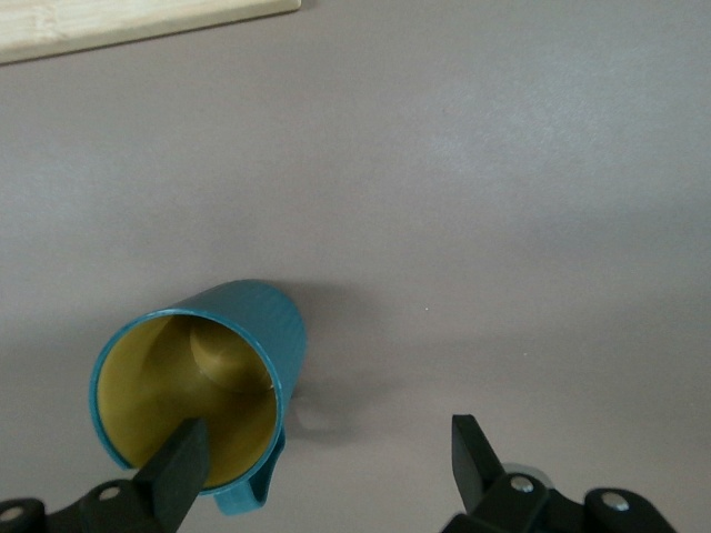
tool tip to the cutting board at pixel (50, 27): 26.4cm
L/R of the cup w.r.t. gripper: left
